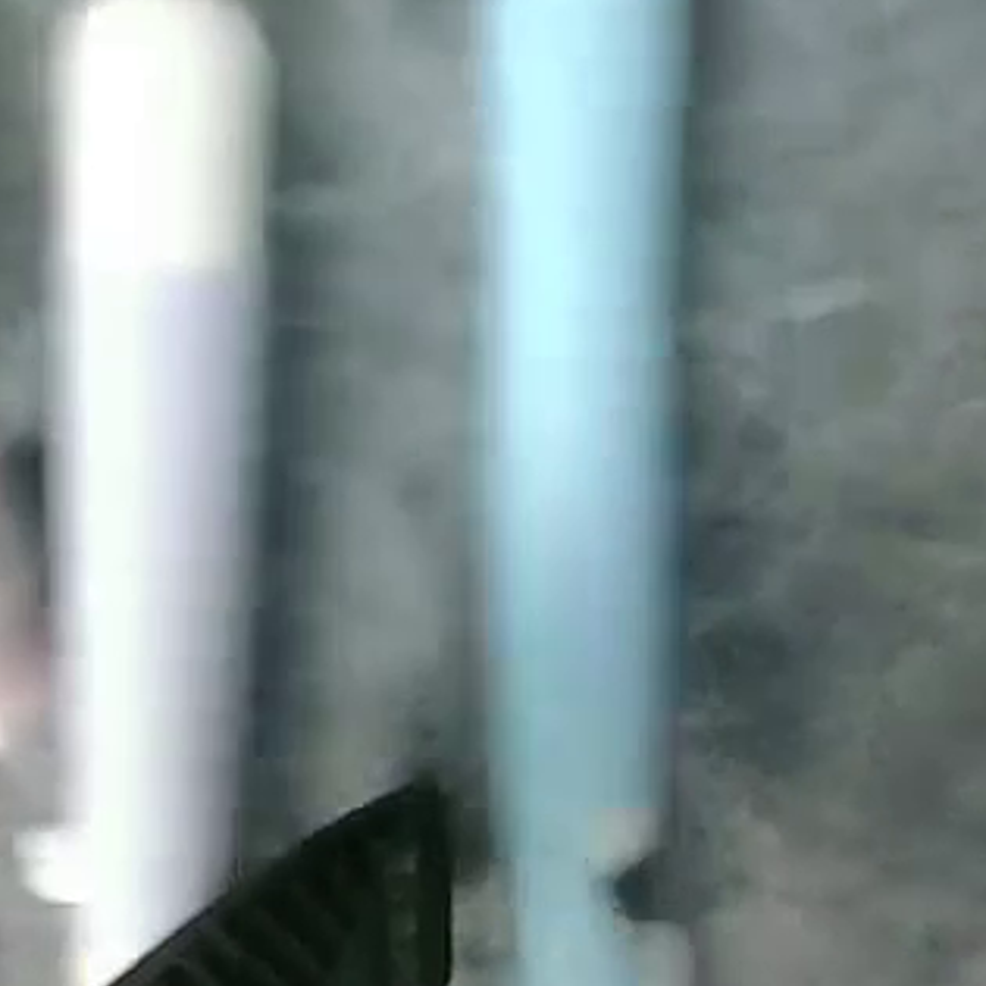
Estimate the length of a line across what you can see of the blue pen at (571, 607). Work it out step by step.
Actual size ≈ 1.4 cm
Endpoints: (486, 607), (674, 607)
Size in the image = 674 - 486 = 188 px
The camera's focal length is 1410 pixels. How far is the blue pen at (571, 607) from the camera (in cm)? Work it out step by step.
Distance from the camera = focal length × actual size / size in the image = 1410 × 1.4 / 188 = 10.5 cm
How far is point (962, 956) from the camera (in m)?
0.117
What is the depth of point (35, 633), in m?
0.109
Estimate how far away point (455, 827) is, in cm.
11.7
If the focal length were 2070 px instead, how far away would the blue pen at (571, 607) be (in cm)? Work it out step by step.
Distance from the camera = focal length × actual size / size in the image = 2070 × 1.4 / 188 = 15.4 cm
